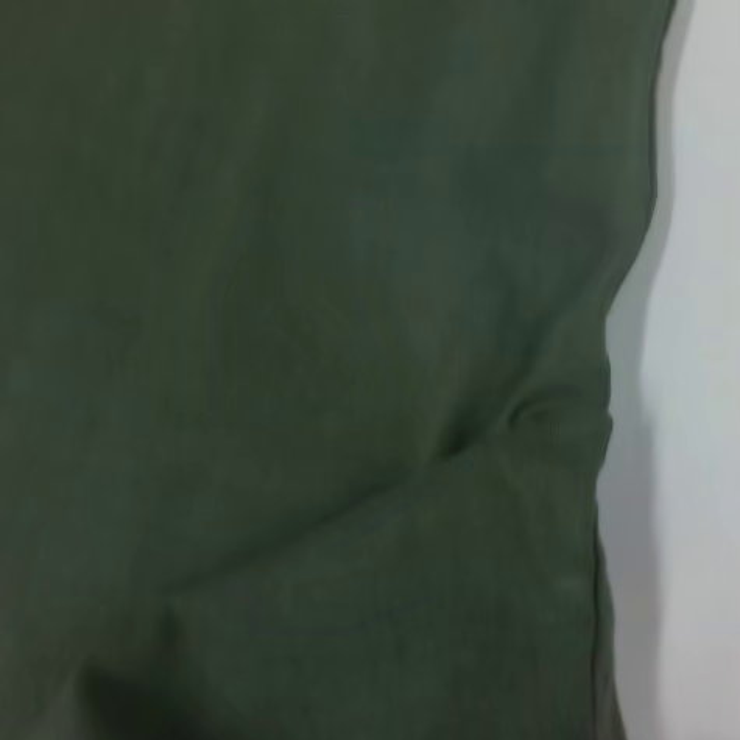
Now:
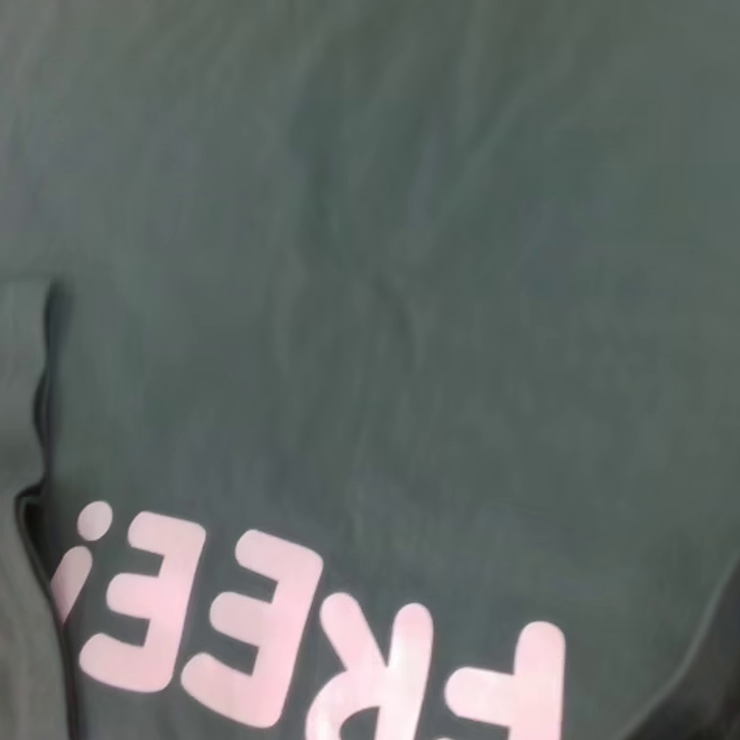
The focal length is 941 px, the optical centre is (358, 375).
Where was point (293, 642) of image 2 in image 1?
out of view
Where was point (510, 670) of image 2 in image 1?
out of view
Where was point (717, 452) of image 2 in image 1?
[1, 254]
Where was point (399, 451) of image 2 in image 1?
out of view
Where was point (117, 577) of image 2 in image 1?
out of view
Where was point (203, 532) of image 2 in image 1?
out of view
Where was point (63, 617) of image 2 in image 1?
out of view
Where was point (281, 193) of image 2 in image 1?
out of view
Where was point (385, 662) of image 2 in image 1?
out of view
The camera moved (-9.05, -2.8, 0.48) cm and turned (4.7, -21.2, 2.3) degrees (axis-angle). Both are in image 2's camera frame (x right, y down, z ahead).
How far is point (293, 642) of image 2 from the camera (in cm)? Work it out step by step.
In image 1: out of view, so can't triangulate
Estimated depth: about 27.7 cm
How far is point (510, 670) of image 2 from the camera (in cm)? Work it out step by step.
In image 1: out of view, so can't triangulate
Estimated depth: about 25.0 cm
